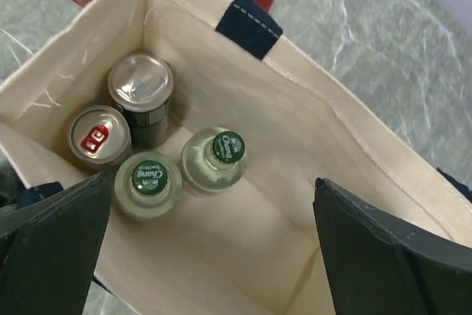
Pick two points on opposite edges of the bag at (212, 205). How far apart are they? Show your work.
Actual span ≈ 18.4 cm
Edge pixels: (122, 299), (335, 79)
Span in the image = sqrt((335 - 122)^2 + (299 - 79)^2) = 306 px
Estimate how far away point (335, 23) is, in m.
0.552
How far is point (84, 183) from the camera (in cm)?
12.8
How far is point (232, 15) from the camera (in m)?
0.234
